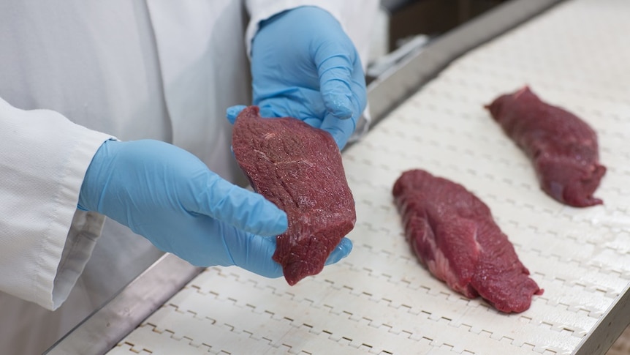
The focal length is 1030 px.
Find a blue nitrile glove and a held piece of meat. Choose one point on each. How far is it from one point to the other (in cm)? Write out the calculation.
Blue nitrile glove: pixel (183, 206), depth ≈ 69.2 cm
Held piece of meat: pixel (297, 187), depth ≈ 73.6 cm
Offset across the image ≈ 7.7 cm
Depth offset = 73.6 − 69.2 = 4.4 cm
Distance = √(offset across the image² + depth offset²) = √(7.7² + 4.4²) = 8.9 cm
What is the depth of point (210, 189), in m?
0.676
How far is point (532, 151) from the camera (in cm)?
97.0
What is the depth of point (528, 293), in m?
0.787
